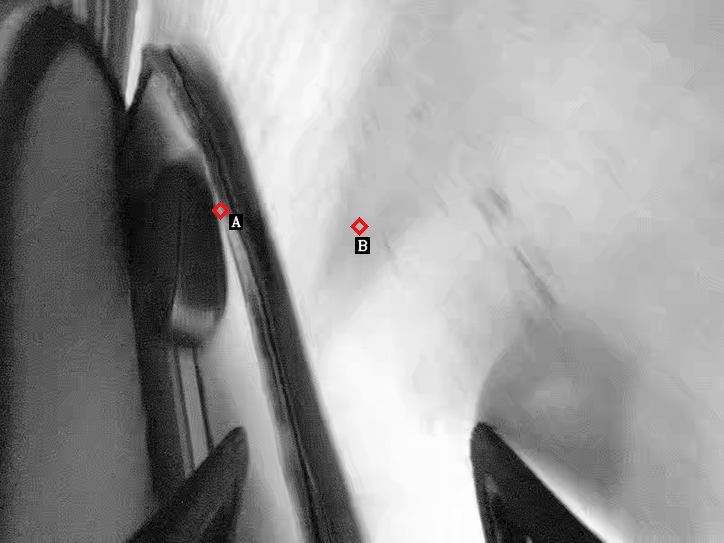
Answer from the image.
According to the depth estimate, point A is 14.7 cm from the camera.
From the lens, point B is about 12.2 cm away.
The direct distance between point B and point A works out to 7.5 cm.
